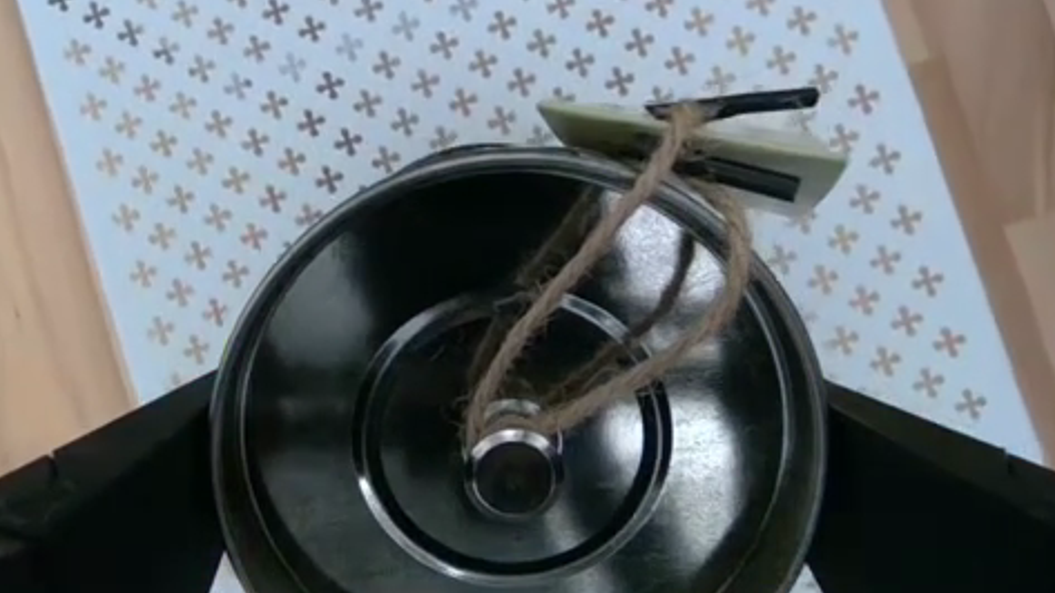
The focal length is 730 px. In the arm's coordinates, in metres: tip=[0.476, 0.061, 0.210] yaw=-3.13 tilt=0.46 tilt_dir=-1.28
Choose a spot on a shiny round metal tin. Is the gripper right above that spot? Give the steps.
Shiny round metal tin: pixel (516, 406)
Going straight down, the gripper lands at: (510, 405)
Error right in the picture ≈ 0.002 m
Error up in the picture ≈ 0.002 m
Picture right, in the arm's axes = (cos(yaw), sin(yaw)) = (cos(-3.13), sin(-3.13)) = (-1.000, -0.012)
Picture up, in the arm's axes = (-sin(yaw), cos(yaw)) = (0.012, -1.000)
Move = error right · picture right + error up · picture up = 0.002 · (-1.000, -0.012) + 0.002 · (0.012, -1.000) = (-0.002, -0.002) m
Goal = tip + move = (0.476, 0.061) + (-0.002, -0.002) = (0.474, 0.059) m
Length of the move = √((-0.002)² + (-0.002)²) = 0.003 m
Lined up (within 0.02 m)? 0.003 < 0.02, so yes
